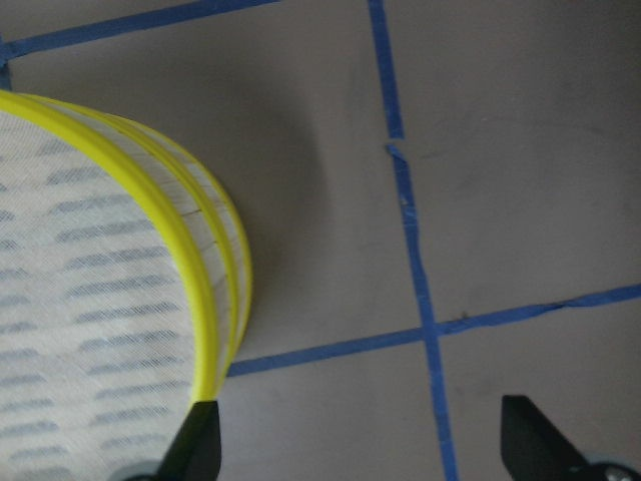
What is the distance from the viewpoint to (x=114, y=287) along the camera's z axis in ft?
0.756

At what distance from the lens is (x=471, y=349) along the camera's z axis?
12.87 inches

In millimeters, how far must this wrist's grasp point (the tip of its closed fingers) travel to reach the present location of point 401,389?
183

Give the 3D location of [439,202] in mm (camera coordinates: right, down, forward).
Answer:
(78, -25, 312)

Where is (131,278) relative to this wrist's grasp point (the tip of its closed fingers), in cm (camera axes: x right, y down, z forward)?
(-10.6, -3.9, 7.0)

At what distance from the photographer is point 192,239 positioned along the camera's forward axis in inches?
7.92

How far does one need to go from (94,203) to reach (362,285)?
0.571ft

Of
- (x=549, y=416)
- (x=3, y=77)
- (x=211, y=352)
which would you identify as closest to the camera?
(x=211, y=352)

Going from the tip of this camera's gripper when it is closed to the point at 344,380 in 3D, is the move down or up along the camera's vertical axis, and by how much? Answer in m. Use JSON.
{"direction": "down", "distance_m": 0.041}

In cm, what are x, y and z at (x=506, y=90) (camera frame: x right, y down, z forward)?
(11.9, -9.7, 30.1)

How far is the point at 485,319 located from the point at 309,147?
0.168 meters

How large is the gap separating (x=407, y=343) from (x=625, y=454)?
0.607 feet

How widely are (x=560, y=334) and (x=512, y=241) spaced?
0.250ft

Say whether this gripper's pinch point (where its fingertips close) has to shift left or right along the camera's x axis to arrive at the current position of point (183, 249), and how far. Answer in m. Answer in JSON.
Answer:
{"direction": "left", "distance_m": 0.069}

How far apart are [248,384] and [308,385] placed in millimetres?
43

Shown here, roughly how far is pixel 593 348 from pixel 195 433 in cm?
30.4

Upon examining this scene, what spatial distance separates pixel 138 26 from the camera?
0.295 meters

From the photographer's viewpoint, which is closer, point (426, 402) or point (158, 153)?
point (158, 153)

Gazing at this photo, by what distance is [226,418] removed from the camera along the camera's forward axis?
0.335 meters

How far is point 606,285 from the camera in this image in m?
0.320

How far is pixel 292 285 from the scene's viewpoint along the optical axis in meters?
0.320

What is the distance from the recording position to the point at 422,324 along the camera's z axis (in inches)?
12.77

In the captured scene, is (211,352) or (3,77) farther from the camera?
(3,77)

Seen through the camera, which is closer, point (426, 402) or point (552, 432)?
point (552, 432)

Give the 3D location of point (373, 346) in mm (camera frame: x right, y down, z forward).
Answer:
(35, 74, 327)

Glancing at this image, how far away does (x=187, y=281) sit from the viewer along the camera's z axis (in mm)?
193

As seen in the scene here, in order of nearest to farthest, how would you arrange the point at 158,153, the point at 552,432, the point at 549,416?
1. the point at 552,432
2. the point at 158,153
3. the point at 549,416
